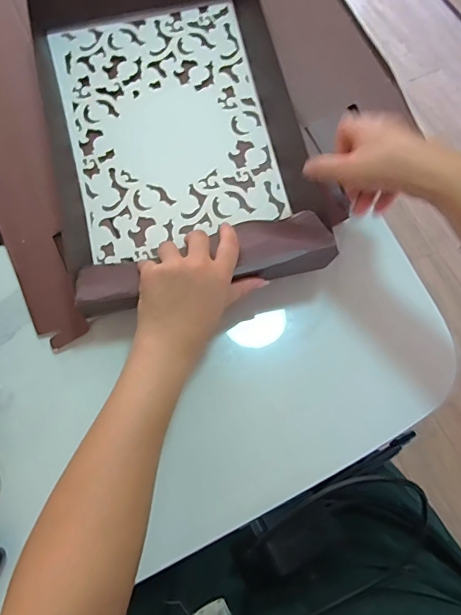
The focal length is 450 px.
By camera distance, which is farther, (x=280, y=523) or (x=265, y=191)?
(x=265, y=191)

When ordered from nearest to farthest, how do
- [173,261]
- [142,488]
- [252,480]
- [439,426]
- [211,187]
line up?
[142,488] < [173,261] < [252,480] < [211,187] < [439,426]

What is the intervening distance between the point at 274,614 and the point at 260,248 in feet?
1.085

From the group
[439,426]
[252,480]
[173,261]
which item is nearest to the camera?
[173,261]

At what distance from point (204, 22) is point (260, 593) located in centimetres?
64.0

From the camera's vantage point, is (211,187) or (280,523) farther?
(211,187)

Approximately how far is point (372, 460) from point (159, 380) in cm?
28.8

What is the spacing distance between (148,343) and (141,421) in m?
0.064

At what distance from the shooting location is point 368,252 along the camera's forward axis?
526 millimetres

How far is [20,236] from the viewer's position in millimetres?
496

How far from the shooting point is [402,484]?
54.3 cm

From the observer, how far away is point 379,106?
1.800 feet

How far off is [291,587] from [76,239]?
0.405m

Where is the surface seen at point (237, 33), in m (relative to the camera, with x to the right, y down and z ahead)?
(0.007, -0.346, 0.557)

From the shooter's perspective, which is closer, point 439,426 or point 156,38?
point 156,38

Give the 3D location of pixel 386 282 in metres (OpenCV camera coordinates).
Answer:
(0.172, -0.030, 0.522)

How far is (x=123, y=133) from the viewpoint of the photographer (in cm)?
52.4

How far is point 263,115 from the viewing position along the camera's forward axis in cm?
53.5

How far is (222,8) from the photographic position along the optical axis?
0.567 metres

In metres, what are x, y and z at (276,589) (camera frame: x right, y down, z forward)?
(0.040, 0.256, 0.426)

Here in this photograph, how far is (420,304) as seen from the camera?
1.687 feet

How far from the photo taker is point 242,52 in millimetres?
553

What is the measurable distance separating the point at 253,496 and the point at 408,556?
0.152m
